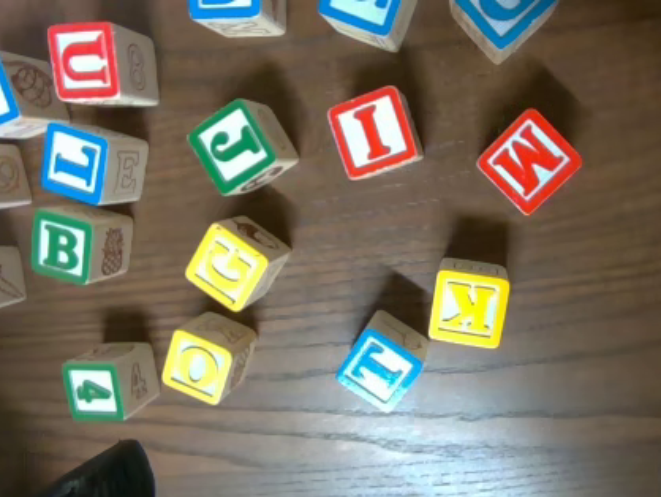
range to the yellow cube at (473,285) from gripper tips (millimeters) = 125
